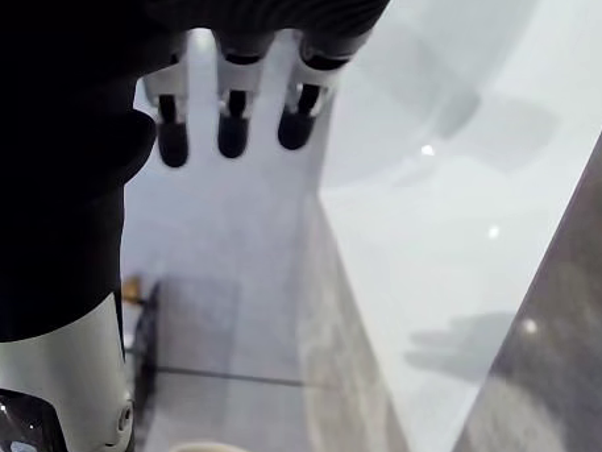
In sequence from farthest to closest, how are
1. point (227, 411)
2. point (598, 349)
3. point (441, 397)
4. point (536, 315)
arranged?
1. point (227, 411)
2. point (441, 397)
3. point (536, 315)
4. point (598, 349)

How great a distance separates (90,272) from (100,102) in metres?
0.031

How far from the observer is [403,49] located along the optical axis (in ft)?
1.181

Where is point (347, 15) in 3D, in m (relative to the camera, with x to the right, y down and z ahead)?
(0.009, -0.043, 0.082)

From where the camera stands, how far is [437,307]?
9.89 inches

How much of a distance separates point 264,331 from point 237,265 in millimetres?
127

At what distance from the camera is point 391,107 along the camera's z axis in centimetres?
38.1

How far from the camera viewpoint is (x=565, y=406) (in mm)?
136

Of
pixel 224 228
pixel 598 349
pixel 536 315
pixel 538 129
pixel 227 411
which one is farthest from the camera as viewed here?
pixel 227 411

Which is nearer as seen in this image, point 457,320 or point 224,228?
point 457,320

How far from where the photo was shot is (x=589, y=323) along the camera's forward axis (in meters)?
0.141

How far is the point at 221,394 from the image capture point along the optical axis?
692 mm

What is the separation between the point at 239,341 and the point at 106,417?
0.588m

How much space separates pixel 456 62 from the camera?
0.356m

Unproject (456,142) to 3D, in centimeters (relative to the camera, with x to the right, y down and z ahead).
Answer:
(12.7, -6.9, 35.2)

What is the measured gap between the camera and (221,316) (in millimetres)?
627

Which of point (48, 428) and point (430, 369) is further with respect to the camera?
point (430, 369)

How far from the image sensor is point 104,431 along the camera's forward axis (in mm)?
82

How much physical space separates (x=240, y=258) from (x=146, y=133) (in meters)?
0.533

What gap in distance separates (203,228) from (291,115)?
0.436 metres

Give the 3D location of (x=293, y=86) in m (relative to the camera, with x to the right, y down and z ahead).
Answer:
(-0.003, -0.047, 0.136)

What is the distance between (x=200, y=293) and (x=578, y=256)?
0.525m

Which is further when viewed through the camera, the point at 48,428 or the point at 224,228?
the point at 224,228
